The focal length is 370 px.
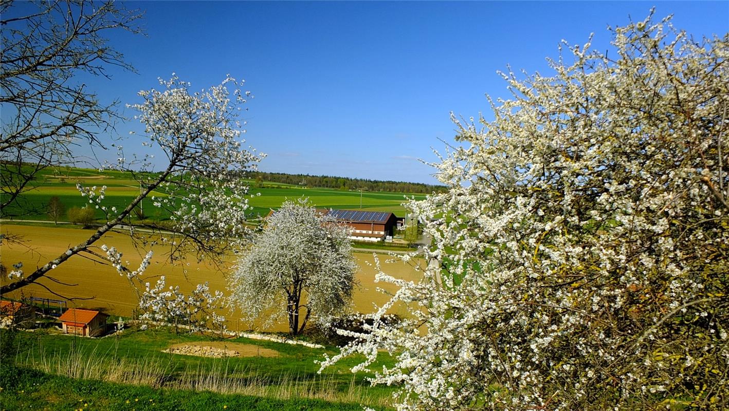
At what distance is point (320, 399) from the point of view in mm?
6637

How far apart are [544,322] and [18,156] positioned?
224 inches

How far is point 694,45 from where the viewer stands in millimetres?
3176

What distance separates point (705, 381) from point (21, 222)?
59.8 m

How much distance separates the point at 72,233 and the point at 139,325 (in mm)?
34558

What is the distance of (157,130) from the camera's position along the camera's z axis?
19.1 ft

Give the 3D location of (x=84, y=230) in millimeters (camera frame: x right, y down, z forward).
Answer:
(-34651, 3081, 45156)

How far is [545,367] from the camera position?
2.59 metres

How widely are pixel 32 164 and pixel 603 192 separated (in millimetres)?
5983

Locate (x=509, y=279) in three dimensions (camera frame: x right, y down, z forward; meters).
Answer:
(1.05, 0.53, 2.65)

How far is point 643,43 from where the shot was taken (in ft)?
10.7

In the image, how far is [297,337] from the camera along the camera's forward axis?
19969 mm

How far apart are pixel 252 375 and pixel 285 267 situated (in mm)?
9147

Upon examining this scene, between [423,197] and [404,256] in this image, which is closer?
[404,256]

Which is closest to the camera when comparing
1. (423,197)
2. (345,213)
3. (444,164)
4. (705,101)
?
(705,101)

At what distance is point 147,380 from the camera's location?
6734 mm

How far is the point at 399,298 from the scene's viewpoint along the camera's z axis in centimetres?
327

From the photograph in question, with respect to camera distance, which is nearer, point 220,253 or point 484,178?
point 484,178

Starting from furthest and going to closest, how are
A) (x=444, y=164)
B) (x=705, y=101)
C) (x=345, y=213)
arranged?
(x=345, y=213), (x=444, y=164), (x=705, y=101)

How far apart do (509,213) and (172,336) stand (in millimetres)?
19579

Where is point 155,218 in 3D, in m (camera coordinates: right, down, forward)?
(-3.80, 0.23, 6.64)

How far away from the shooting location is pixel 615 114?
9.71ft

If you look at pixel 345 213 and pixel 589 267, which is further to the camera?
pixel 345 213
